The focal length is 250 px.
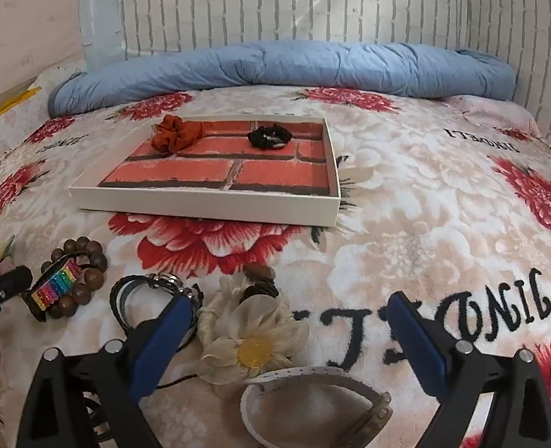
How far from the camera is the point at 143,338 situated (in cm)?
7.5

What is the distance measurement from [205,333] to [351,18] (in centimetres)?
132.5

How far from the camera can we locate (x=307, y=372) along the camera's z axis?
0.393 ft

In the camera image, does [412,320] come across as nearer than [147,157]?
Yes

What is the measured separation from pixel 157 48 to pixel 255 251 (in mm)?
1343

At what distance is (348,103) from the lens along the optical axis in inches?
22.39

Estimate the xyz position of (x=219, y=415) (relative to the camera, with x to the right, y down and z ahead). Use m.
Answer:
(-0.034, 0.112, 0.116)

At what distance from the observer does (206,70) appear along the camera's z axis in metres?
0.715

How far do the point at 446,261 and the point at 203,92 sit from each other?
0.779 m

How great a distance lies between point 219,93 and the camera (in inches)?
26.82

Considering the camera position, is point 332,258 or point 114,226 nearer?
point 332,258

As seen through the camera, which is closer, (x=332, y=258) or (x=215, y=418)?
(x=215, y=418)

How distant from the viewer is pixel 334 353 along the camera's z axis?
0.491ft

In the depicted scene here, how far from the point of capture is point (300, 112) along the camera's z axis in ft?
1.656

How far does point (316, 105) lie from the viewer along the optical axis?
20.84 inches

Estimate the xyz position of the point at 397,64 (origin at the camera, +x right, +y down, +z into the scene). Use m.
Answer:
(0.403, -0.536, 0.660)

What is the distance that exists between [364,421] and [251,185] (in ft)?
0.855
